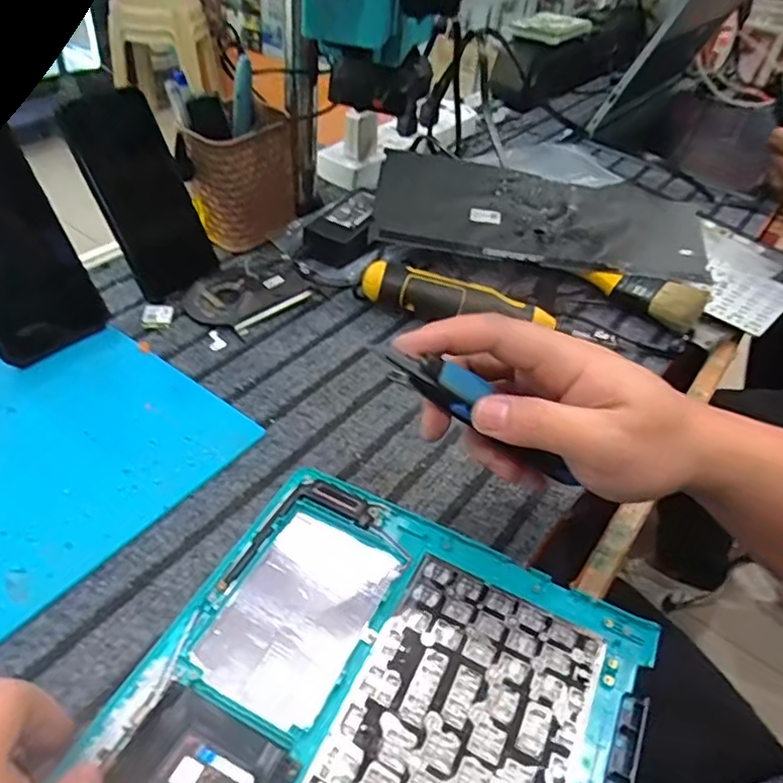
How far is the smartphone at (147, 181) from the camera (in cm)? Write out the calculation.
Opposite edges: (89, 92), (187, 288)
Real size across the view ≈ 18.0 cm
Size in pixels = sqrt((187 - 89)^2 + (288 - 92)^2) = 219 px
Focal length ≈ 620 px
Distance from the camera = focal length * real size / size in pixels = 620 * 18.0 / 219 = 51.0 cm
